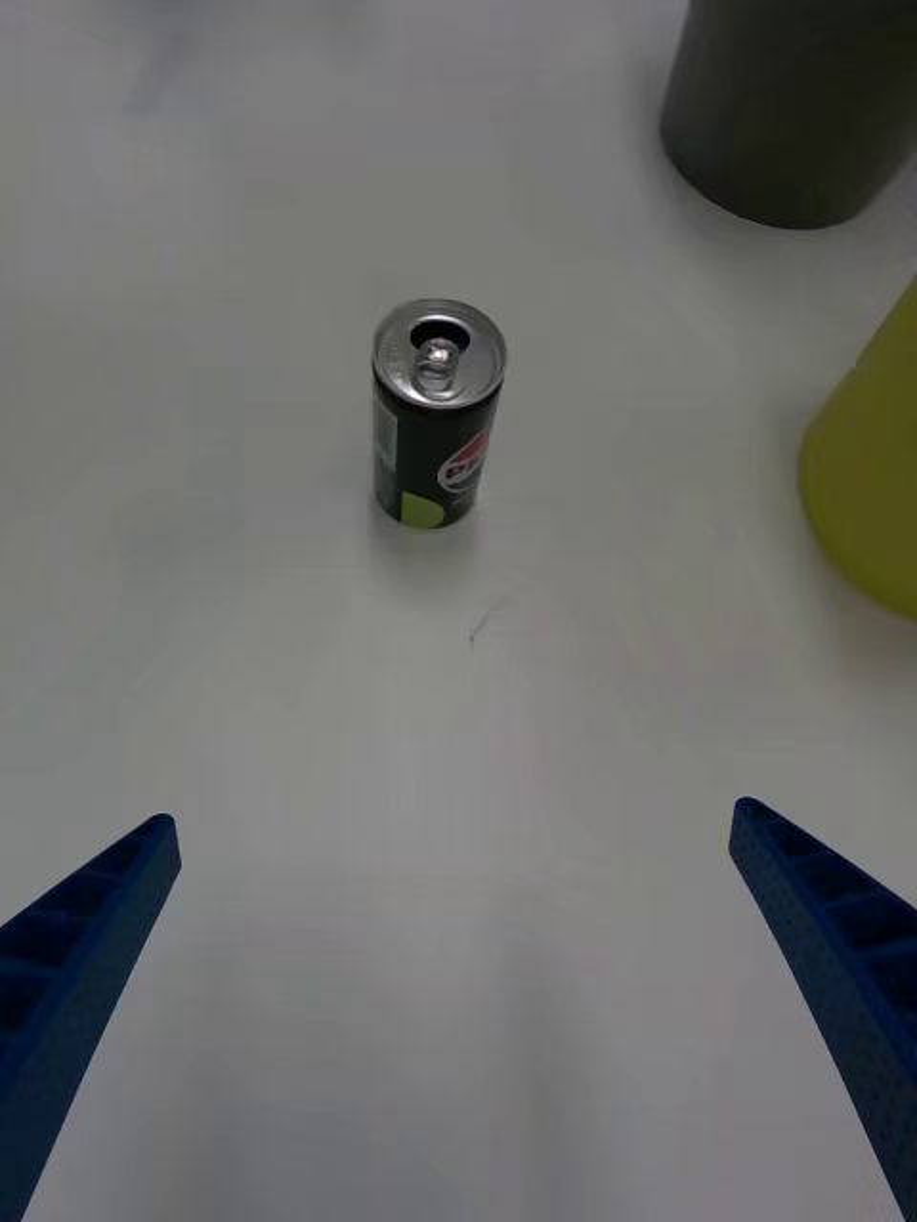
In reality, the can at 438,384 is 0.048 m wide.
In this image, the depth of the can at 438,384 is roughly 0.280 m.
